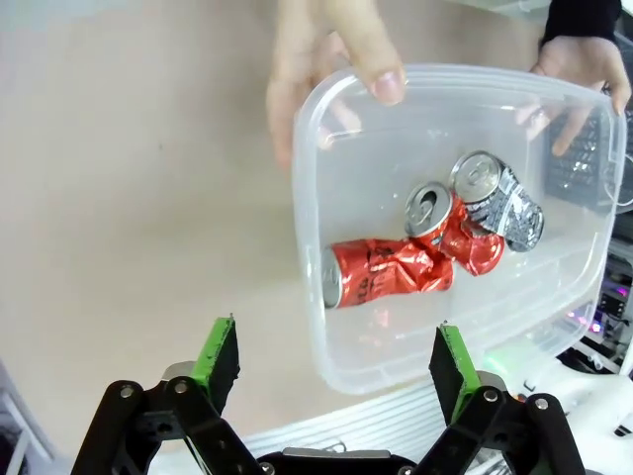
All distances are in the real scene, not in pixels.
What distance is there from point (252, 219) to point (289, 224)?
1.74 inches

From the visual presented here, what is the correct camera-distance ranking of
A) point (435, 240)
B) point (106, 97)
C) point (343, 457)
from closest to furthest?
point (343, 457) < point (435, 240) < point (106, 97)

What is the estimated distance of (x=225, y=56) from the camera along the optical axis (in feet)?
1.14

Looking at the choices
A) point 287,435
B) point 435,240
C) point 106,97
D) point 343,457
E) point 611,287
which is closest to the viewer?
point 343,457

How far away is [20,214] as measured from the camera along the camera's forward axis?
31.9 centimetres

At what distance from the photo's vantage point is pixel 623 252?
1.21 m

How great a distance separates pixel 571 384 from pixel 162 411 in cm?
82.3

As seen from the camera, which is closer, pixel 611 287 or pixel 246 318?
pixel 246 318

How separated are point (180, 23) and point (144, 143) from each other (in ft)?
0.46

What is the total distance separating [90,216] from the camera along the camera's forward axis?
35.0 centimetres

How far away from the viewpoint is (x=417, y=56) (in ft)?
1.34

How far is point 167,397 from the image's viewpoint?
0.323ft

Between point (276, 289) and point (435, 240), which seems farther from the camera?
point (276, 289)

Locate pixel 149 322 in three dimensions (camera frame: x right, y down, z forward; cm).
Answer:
(-20.6, 9.8, 40.4)

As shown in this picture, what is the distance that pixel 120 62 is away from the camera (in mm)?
314

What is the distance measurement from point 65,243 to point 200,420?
0.37 m

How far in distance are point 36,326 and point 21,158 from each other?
0.21m

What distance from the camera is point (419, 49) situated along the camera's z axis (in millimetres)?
406

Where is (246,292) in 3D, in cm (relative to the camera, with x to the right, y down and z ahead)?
(-8.5, 6.1, 43.1)

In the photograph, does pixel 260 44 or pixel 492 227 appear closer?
pixel 492 227

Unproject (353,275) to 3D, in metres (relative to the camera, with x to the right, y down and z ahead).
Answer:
(0.028, 0.025, 0.268)

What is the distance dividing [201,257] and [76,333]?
201mm

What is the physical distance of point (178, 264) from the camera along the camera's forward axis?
39.6 centimetres
